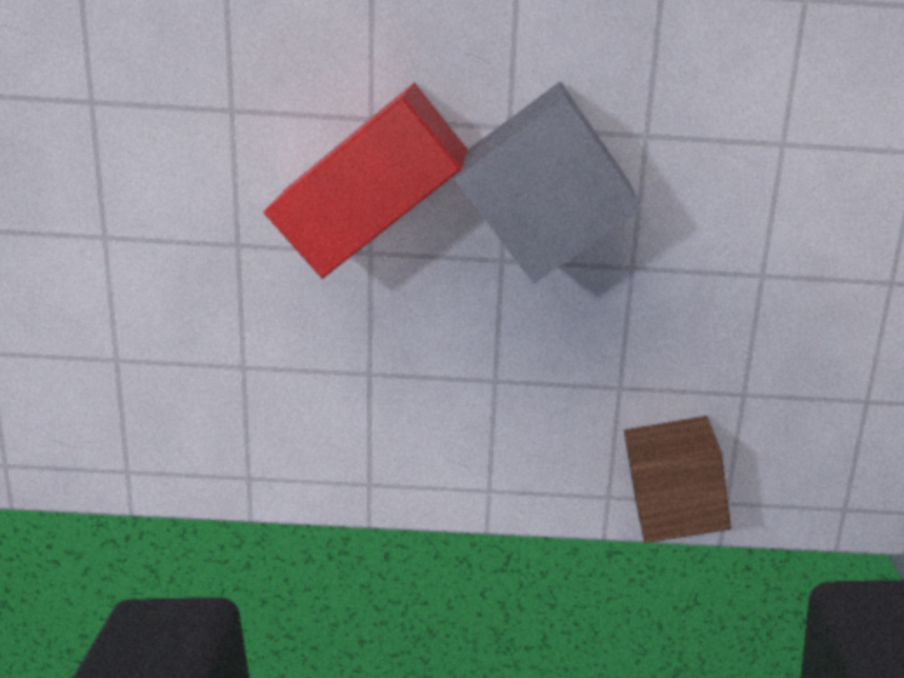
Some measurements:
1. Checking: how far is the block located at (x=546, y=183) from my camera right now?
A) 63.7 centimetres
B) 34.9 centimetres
B)
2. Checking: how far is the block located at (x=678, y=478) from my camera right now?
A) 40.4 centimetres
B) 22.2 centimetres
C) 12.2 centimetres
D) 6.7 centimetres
A)
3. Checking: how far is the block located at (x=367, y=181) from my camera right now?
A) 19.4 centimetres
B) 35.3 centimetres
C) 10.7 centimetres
B)
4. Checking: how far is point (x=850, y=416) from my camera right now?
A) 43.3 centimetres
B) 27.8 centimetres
A)
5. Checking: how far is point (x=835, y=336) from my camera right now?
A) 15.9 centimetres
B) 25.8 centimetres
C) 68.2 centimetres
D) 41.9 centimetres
D)
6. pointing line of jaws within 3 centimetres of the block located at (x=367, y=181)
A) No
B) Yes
A)
